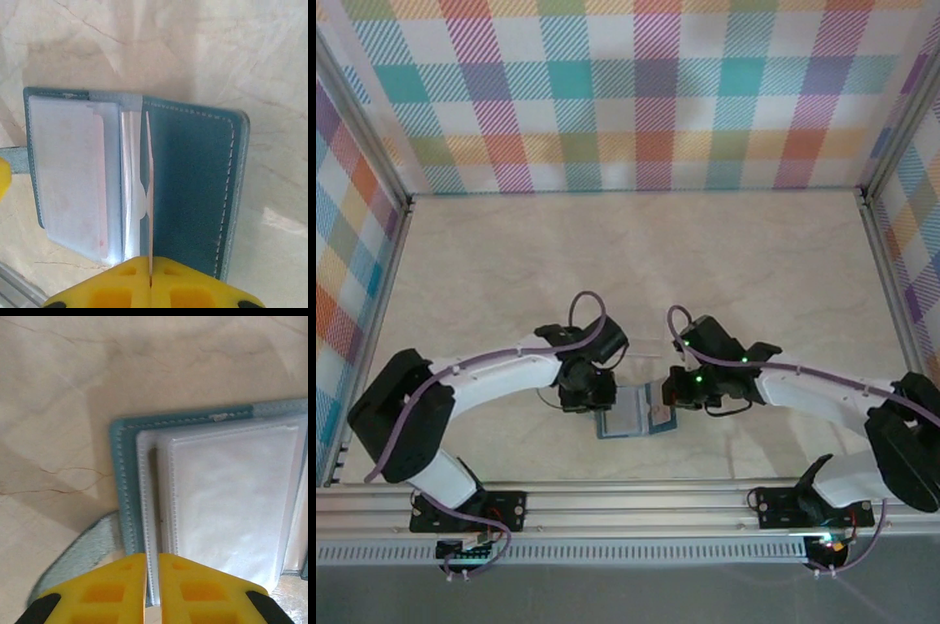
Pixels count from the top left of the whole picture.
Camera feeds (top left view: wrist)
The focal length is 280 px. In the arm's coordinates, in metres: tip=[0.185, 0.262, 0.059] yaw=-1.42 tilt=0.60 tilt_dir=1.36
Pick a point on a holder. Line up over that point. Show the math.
Holder: at (189, 182)
Spot straight below the gripper: (191, 231)
Offset right in the image: about -0.003 m
Offset up in the image: about 0.023 m
Image right, in the arm's axes = (cos(yaw), sin(yaw)) = (cos(-1.42), sin(-1.42)) = (0.150, -0.989)
Image up, in the arm's axes = (-sin(yaw), cos(yaw)) = (0.989, 0.150)
Move = offset right * image right + offset up * image up = -0.003 * (0.150, -0.989) + 0.023 * (0.989, 0.150) = (0.022, 0.006) m
Target = tip + move = (0.185, 0.262) + (0.022, 0.006) = (0.207, 0.268) m
Length of the move = sqrt(0.022^2 + 0.006^2) = 0.023 m
Lined up before moving (within 0.02 m)? 0.023 >= 0.02, so no
